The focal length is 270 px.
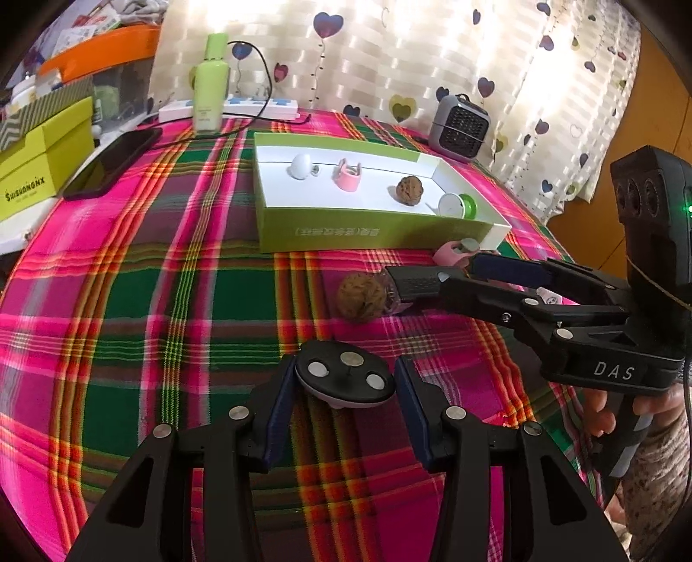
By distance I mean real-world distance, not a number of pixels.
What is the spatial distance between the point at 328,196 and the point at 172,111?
366 millimetres

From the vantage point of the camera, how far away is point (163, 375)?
104 mm

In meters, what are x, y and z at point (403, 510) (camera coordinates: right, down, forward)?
(0.027, 0.100, 0.091)

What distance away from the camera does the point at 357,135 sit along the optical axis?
1.305ft

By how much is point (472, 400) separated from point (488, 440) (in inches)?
3.46

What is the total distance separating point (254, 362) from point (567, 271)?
200 millimetres

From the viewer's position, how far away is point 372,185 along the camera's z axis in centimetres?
27.0

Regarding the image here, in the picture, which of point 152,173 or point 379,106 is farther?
point 379,106

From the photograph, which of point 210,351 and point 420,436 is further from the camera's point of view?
point 210,351

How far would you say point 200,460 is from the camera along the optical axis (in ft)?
0.198

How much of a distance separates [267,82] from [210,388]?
1.997 feet

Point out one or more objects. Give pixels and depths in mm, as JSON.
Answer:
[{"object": "brown wrinkled walnut", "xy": [358, 298], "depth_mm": 142}, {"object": "dark oval disc", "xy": [344, 379], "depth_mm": 106}, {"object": "bright plaid tablecloth", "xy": [172, 302], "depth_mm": 130}]

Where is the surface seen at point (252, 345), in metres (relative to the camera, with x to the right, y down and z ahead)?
(-0.048, 0.026, 0.130)

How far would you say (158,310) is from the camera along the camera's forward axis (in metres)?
0.125

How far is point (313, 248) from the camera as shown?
179mm

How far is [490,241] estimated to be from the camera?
239 millimetres

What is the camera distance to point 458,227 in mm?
205

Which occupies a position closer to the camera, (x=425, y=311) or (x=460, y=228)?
(x=425, y=311)
